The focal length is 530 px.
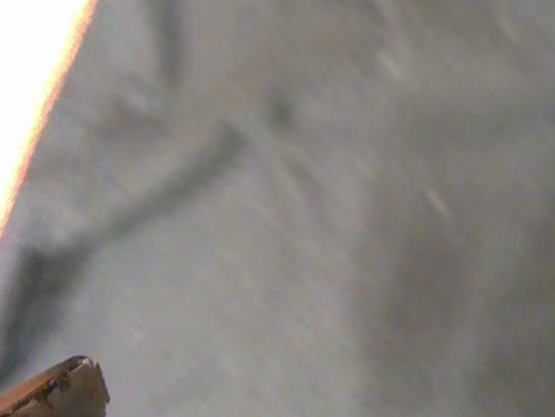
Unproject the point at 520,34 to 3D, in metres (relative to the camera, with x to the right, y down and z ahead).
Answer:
(0.073, -0.052, 0.147)

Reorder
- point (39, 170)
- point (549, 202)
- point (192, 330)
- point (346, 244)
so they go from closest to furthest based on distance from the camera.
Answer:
1. point (549, 202)
2. point (346, 244)
3. point (192, 330)
4. point (39, 170)

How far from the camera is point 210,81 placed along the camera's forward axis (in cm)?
21.1

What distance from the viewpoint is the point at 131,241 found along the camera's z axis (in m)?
0.25

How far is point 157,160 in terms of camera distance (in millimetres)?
233

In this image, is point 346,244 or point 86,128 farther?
point 86,128

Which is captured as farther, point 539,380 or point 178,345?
point 178,345

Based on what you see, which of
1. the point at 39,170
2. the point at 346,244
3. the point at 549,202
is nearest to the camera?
the point at 549,202

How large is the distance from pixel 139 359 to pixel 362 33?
0.598 ft

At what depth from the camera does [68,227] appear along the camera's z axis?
10.71 inches

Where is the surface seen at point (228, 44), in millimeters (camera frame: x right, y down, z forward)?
(-18, -63, 204)

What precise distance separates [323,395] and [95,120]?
0.16 meters

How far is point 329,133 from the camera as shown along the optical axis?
18.7 centimetres

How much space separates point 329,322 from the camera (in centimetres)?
19.9

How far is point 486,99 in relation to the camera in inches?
6.11

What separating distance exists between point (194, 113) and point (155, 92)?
0.073ft

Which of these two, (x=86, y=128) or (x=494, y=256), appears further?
(x=86, y=128)

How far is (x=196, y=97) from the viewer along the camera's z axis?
216mm

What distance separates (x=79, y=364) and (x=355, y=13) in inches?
5.34

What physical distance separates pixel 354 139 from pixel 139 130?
102 millimetres

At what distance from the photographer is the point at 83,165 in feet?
0.85

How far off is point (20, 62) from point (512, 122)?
234 millimetres

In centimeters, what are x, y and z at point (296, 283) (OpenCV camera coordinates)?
(0.8, 2.9, 20.5)
